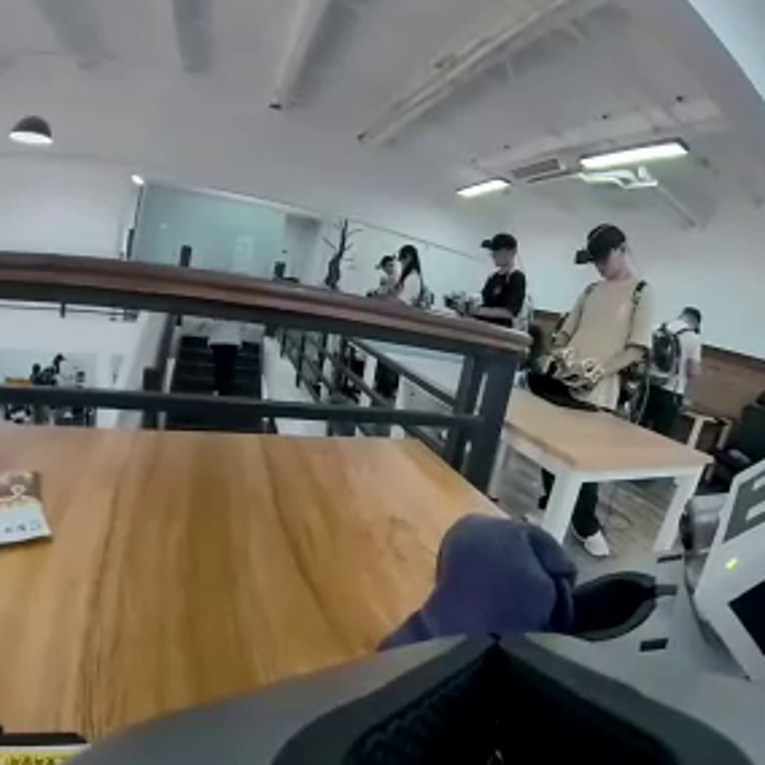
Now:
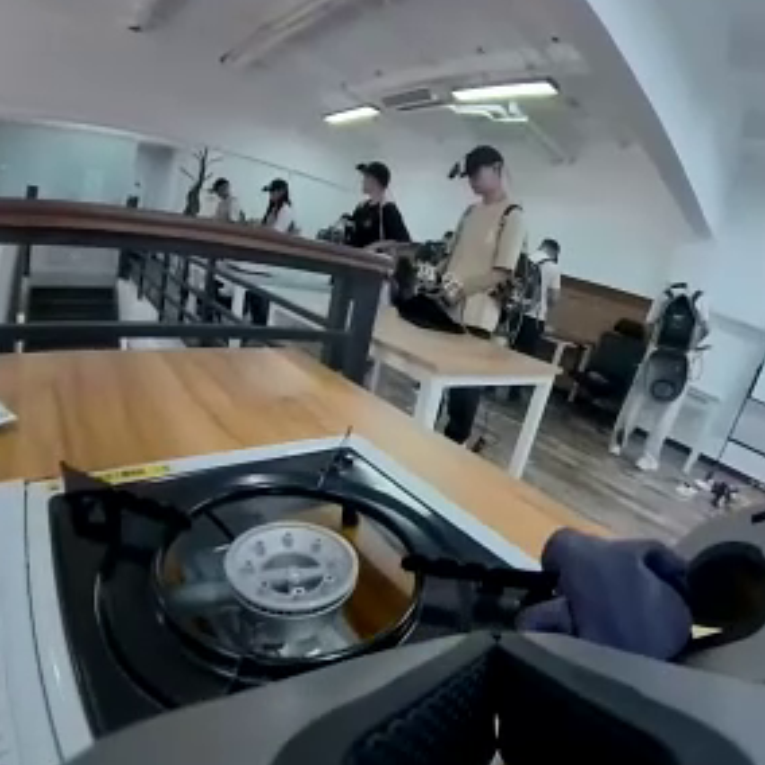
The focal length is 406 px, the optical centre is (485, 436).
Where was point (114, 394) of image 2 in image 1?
[183, 500]
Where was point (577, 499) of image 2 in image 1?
hidden
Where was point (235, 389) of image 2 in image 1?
[335, 502]
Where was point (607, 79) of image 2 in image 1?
[744, 131]
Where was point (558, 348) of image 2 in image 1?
[697, 424]
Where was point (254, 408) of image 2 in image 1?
[352, 534]
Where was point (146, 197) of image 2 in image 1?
[292, 265]
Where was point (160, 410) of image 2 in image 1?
[230, 530]
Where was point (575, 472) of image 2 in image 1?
hidden
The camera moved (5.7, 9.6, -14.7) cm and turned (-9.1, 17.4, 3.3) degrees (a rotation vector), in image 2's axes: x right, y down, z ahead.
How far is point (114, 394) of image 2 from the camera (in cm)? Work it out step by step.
Match in image 1: (183, 500)
Lens distortion: too large to triangulate
Depth ≈ 43.1 cm
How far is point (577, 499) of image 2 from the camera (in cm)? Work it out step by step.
Match in image 1: hidden, so can't triangulate
Depth ≈ 240.4 cm
